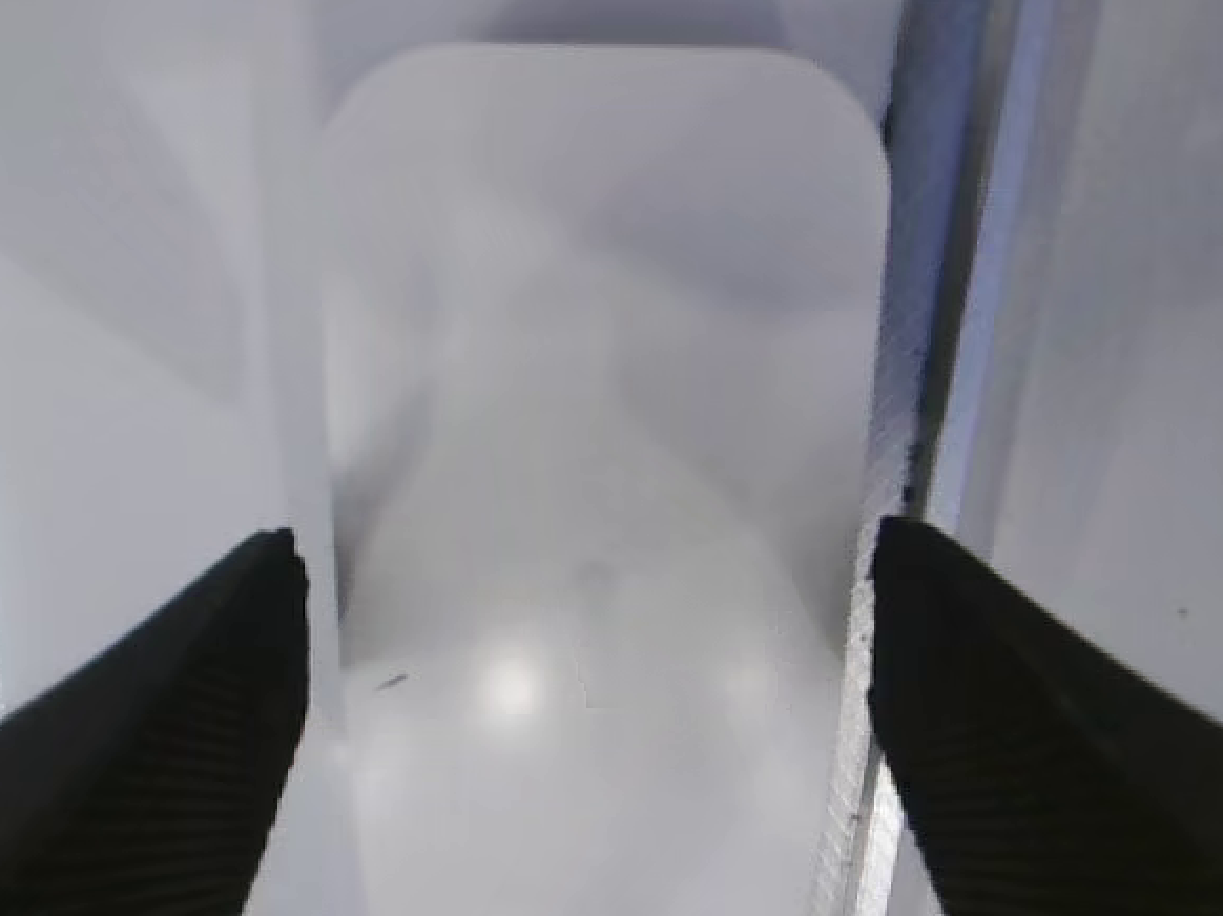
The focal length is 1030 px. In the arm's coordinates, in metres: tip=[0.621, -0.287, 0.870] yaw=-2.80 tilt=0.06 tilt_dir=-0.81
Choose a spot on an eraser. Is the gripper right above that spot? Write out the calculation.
Eraser: pixel (595, 433)
Spot straight below the gripper: (585, 551)
Error right in the picture ≈ 0.001 m
Error up in the picture ≈ 0.015 m
Picture right, in the arm's axes = (cos(yaw), sin(yaw)) = (cos(-2.80), sin(-2.80)) = (-0.942, -0.335)
Picture up, in the arm's axes = (-sin(yaw), cos(yaw)) = (0.335, -0.942)
Move = error right * picture right + error up * picture up = 0.001 * (-0.942, -0.335) + 0.015 * (0.335, -0.942) = (0.004, -0.014) m
Goal = tip + move = (0.621, -0.287) + (0.004, -0.014) = (0.625, -0.301) m
Length of the move = sqrt(0.004^2 + (-0.014)^2) = 0.015 m
Lined up (within 0.02 m)? 0.015 < 0.02, so yes
